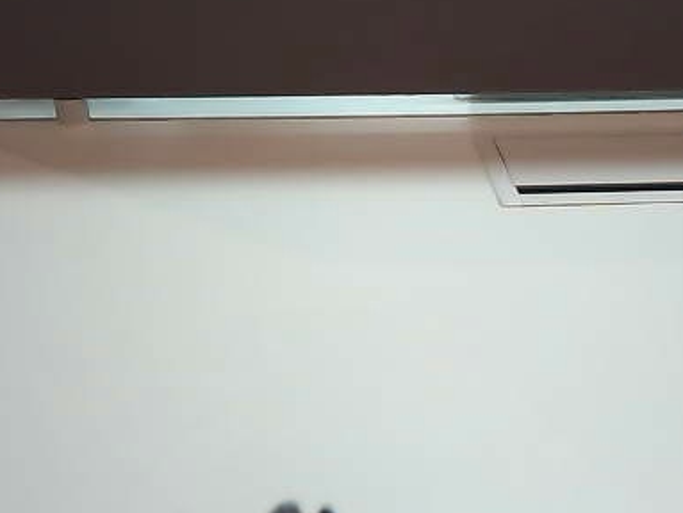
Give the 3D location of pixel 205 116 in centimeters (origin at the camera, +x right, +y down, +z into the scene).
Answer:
(-10.5, -10.9, 63.2)

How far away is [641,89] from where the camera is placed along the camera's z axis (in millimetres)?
604

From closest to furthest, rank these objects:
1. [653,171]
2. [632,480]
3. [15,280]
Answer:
[632,480] → [15,280] → [653,171]

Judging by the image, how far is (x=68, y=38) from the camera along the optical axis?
57.3 cm

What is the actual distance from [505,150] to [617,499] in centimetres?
32.0

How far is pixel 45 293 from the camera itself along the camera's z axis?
1.399ft

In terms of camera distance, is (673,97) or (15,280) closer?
(15,280)

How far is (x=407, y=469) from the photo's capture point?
316 millimetres

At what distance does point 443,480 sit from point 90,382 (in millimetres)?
162

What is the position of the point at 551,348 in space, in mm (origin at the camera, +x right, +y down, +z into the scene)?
(99, 43, 378)

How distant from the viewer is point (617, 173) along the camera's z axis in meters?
0.538

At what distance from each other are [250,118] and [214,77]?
49mm

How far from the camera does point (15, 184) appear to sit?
21.08 inches

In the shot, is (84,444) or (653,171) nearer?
(84,444)

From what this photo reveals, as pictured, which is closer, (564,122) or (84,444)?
(84,444)

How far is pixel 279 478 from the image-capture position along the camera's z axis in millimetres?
314

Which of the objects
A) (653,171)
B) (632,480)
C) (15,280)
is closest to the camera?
(632,480)

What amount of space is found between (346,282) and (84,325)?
13.1 cm

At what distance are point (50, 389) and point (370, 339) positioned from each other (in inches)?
5.61

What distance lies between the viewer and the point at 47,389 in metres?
0.362

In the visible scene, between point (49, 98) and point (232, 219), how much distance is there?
0.737 ft

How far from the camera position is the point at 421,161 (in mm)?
560

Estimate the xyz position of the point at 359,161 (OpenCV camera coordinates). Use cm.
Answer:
(1.2, -6.7, 56.1)
